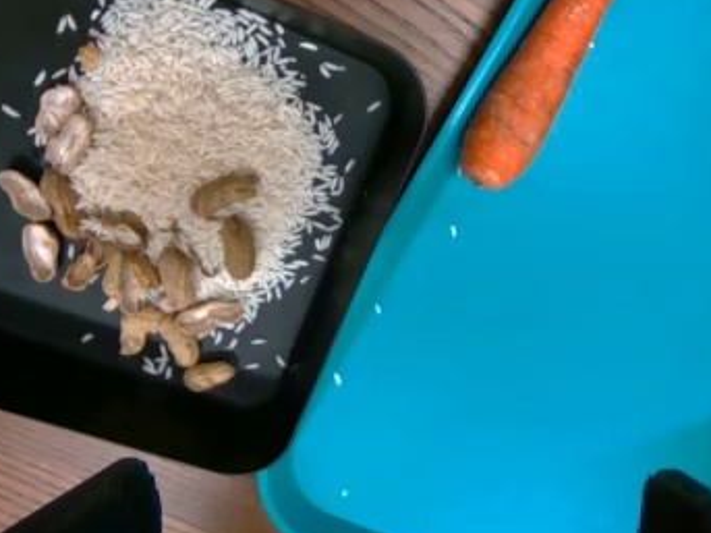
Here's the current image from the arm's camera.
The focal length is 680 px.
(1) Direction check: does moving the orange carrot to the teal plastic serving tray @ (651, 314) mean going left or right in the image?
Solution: Right.
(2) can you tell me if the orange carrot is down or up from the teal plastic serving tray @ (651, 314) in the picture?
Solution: Up.
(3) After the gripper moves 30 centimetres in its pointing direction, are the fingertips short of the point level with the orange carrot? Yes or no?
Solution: No.
